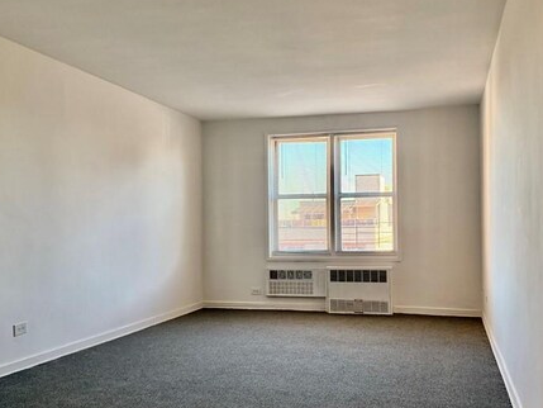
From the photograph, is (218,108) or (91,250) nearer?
(91,250)

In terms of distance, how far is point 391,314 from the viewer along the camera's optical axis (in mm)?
5971

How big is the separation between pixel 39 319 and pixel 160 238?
1.93 meters

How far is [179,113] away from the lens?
6.41 metres

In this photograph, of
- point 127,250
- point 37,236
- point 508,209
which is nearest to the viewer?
point 508,209

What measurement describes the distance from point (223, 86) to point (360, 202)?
2.27 m

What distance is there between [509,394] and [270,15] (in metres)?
2.86

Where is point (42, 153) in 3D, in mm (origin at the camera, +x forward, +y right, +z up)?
(4285, -1845, 401)

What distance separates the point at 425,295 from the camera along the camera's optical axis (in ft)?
19.7

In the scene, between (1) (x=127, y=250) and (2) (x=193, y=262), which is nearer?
(1) (x=127, y=250)

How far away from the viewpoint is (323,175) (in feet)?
21.4

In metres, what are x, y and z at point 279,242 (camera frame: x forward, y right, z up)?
(6.67, 0.11, -0.51)

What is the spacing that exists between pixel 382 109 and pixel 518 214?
3.55 meters

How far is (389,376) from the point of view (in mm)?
3593

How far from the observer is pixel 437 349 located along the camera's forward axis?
4.35 metres

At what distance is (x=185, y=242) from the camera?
6.49m

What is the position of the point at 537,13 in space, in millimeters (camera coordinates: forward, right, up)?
(2134, 1133, 811)

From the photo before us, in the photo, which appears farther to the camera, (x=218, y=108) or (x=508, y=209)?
(x=218, y=108)

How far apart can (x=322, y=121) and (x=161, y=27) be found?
124 inches

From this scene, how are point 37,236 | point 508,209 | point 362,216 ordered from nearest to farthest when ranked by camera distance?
point 508,209
point 37,236
point 362,216

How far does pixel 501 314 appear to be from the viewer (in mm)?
3689

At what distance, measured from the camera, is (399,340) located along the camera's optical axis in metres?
4.73

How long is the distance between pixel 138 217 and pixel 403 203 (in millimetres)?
3062
